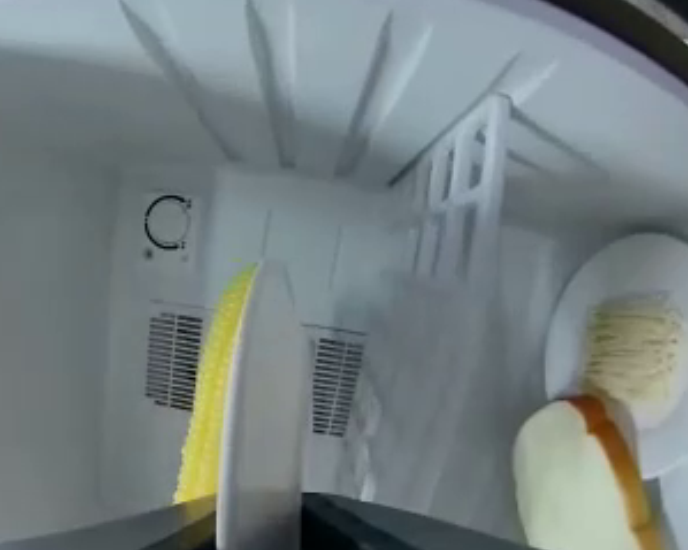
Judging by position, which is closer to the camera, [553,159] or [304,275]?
[553,159]

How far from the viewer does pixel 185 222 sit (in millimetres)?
258

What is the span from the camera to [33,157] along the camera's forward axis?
14.3cm

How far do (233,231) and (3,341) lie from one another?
0.177 meters

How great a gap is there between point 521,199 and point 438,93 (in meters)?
0.120

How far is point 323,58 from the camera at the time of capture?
11.3cm

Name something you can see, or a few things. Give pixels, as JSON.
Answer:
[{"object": "plate", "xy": [251, 436]}, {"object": "corn", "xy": [212, 401]}]

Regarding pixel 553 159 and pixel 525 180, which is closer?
pixel 553 159

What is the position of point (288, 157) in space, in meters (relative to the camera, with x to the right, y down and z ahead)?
(-0.034, -0.077, 0.222)

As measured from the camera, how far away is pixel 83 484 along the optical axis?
0.202 m

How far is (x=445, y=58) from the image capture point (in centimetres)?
10.5

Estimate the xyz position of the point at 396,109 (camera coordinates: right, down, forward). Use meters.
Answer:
(0.023, -0.069, 0.143)

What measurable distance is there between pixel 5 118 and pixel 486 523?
46.9 centimetres

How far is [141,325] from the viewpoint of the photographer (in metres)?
0.254

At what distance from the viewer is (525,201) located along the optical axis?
0.711 feet

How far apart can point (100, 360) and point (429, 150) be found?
281 mm

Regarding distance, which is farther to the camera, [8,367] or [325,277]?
[325,277]

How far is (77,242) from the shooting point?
197 mm
